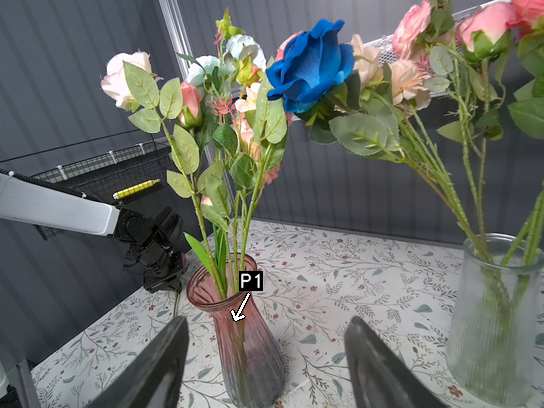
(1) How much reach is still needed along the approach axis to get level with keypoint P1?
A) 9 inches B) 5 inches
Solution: B) 5 inches
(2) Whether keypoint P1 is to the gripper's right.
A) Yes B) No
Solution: B) No
